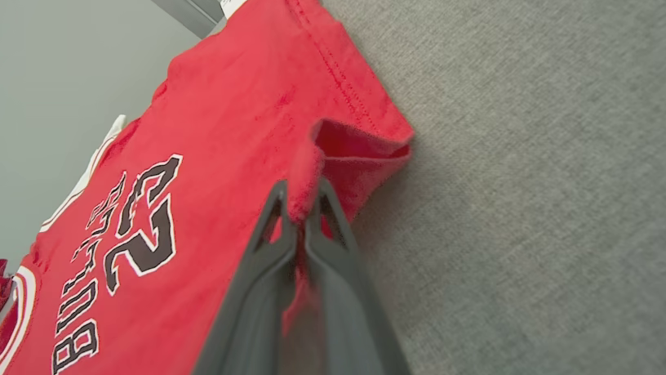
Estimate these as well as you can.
Nearer to camera: the spot at (x=186, y=24), or the spot at (x=652, y=323)? The spot at (x=652, y=323).
Pick the nearer of the spot at (x=448, y=366) and the spot at (x=96, y=9). The spot at (x=448, y=366).
between the spot at (x=570, y=254) and the spot at (x=429, y=191) which is further from camera The spot at (x=429, y=191).
Using depth, how far is the spot at (x=547, y=173) from the spot at (x=652, y=323)? 4.6 cm.
